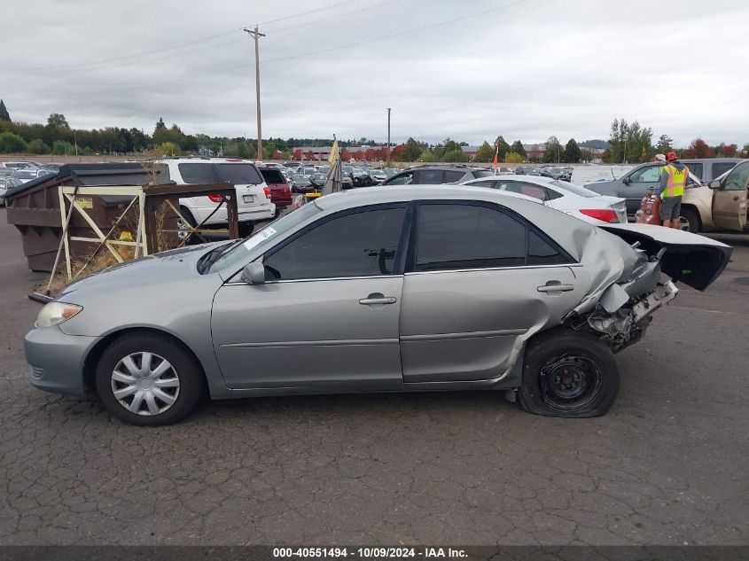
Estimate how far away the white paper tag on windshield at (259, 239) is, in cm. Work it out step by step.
Opposite edges: (245, 247), (273, 228)
True size ≈ 26.2 cm
Size in the image = √((273 - 245)² + (247 - 228)²) = 34 px
Focal length ≈ 590 px
Distance = focal length × true size / size in the image = 590 × 26.2 / 34 = 454.6 cm
